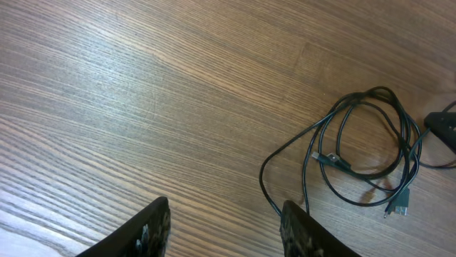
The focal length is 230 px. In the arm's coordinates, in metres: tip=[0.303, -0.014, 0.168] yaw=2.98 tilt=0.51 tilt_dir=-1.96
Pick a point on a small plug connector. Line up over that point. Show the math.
Small plug connector: at (397, 205)
Spot straight below the gripper: (208, 162)
Gap right in the image ≈ 0.255 m
Gap up in the image ≈ -0.062 m
Image right, in the arm's axes = (cos(yaw), sin(yaw)) = (cos(2.98), sin(2.98)) = (-0.987, 0.161)
Image up, in the arm's axes = (-sin(yaw), cos(yaw)) = (-0.161, -0.987)
Move = gap right × image right + gap up × image up = 0.255 × (-0.987, 0.161) + (-0.062) × (-0.161, -0.987) = (-0.242, 0.102) m
Target = tip + move = (0.303, -0.014) + (-0.242, 0.102) = (0.061, 0.088) m
Distance to move = √((-0.242)² + 0.102²) = 0.263 m
Lined up to begin with (within 0.02 m)? 0.263 ≥ 0.02, so no
